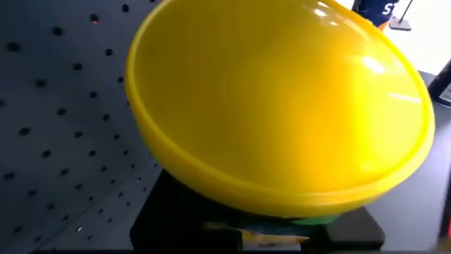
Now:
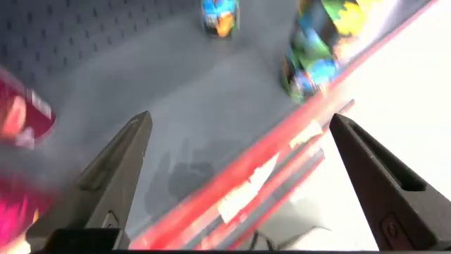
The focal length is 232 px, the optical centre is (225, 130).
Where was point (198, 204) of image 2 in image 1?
out of view
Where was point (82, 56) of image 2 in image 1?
out of view
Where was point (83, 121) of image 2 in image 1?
out of view
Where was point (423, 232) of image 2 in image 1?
on the gripper
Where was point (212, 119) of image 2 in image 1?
out of view
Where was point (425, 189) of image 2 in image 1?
on the gripper
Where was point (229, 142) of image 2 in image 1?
out of view
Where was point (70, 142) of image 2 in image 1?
out of view
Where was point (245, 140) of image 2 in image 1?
out of view
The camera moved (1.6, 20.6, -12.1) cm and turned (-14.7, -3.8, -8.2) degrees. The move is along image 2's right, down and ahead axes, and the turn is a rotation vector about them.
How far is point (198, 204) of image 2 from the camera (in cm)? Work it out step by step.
In image 1: out of view, so can't triangulate
Depth ≈ 26.4 cm
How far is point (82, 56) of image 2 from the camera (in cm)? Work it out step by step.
In image 1: out of view, so can't triangulate
Depth ≈ 38.3 cm
